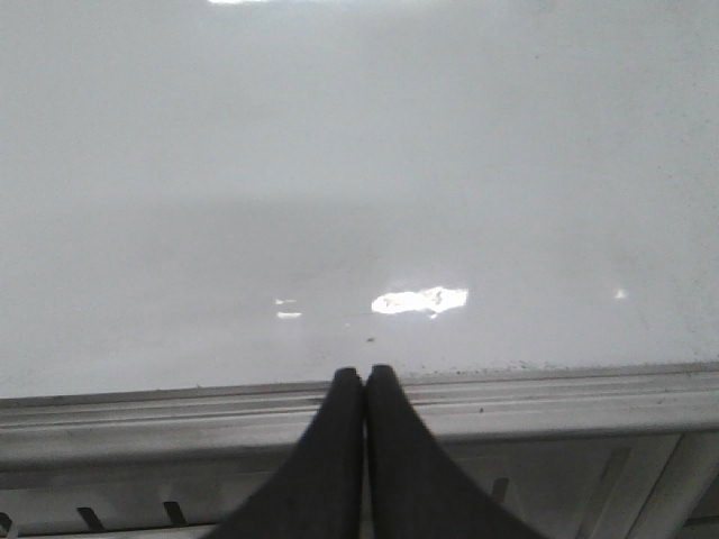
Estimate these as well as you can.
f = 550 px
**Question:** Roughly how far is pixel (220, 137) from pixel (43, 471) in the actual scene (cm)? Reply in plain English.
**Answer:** The Euclidean distance from pixel (220, 137) to pixel (43, 471) measures 11.2 cm.

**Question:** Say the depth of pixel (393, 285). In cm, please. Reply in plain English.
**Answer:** Measured from the camera, pixel (393, 285) is 17.1 cm away.

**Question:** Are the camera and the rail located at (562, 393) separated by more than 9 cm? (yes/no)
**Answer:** yes

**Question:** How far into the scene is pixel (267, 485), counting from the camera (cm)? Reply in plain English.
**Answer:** Pixel (267, 485) appears at a camera distance of 7.3 cm.

